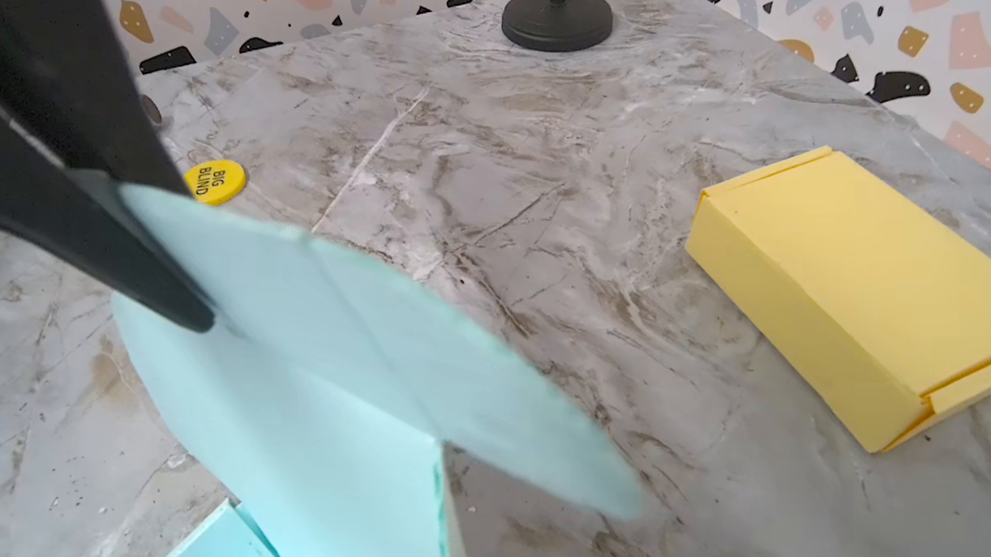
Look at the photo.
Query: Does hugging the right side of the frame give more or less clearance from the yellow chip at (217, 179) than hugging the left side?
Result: More
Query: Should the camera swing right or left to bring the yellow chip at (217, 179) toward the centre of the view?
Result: Left
